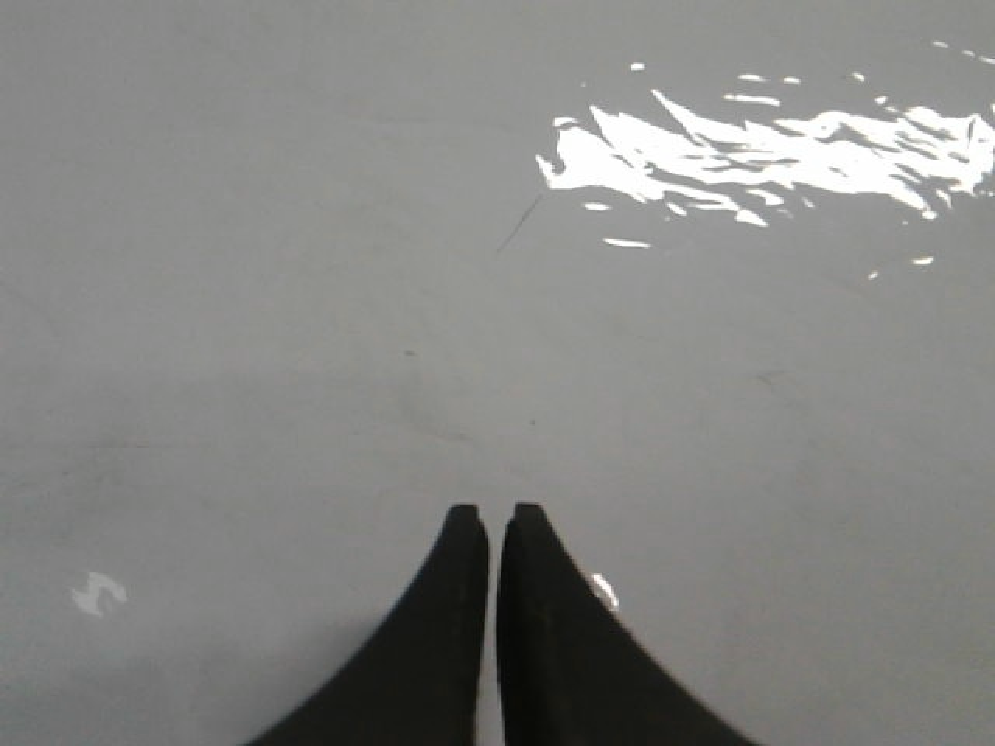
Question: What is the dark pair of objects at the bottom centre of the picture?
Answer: They are the two fingers of the gripper.

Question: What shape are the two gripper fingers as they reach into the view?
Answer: Long and tapering, narrower at the tips

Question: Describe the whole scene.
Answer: The view shows a mostly bare, glossy grey surface with a few faint marks and specks on it. Bright, rippled white reflections spread across the upper right, with smaller bright patches lower down. Two dark gripper fingers reach in from the bottom edge.

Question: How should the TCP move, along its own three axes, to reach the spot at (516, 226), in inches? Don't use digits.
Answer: zero inches right; one inch up; three inches forward

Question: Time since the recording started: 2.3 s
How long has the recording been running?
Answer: The recording has been running for 2.3 s.

